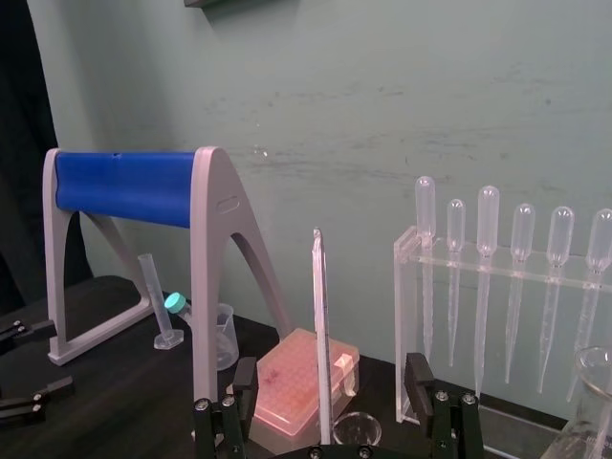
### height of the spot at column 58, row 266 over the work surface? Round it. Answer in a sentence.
It's 13 cm up.

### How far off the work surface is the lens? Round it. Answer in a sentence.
The camera is at 32 cm.

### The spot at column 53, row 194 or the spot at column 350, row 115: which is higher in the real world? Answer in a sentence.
The spot at column 350, row 115 is higher.

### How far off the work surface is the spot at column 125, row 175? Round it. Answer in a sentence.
It's 25 cm up.

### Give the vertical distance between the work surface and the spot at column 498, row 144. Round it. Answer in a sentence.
It's 21 cm up.

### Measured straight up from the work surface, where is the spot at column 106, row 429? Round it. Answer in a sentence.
It's 0 cm up.

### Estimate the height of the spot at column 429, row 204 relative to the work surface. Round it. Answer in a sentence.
It's 22 cm up.

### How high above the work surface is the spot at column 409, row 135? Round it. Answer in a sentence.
It's 23 cm up.

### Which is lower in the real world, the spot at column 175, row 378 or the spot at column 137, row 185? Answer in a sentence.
The spot at column 175, row 378 is lower.

